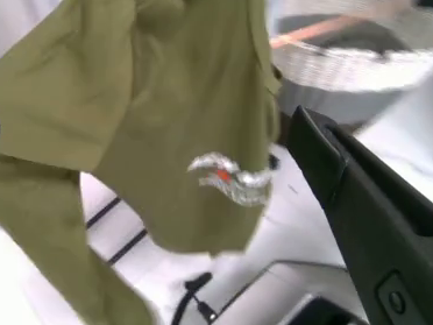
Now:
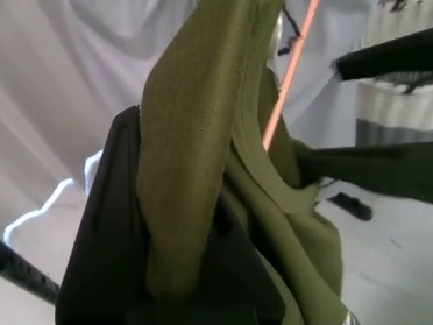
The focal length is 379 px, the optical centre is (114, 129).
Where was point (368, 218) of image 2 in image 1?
[277, 168]
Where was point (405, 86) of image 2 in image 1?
[318, 47]
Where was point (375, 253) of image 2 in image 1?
[275, 196]
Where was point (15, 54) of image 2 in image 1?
out of view
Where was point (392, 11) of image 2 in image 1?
out of view
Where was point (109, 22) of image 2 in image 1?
out of view
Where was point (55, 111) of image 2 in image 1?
out of view
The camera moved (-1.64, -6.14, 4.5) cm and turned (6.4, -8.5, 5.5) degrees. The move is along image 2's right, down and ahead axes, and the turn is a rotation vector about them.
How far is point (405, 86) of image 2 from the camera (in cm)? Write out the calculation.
Match in image 1: (318, 47)
Lens distortion: too large to triangulate
Depth ≈ 79.1 cm
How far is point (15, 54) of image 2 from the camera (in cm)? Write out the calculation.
Match in image 1: out of view, so can't triangulate
Depth ≈ 112.4 cm
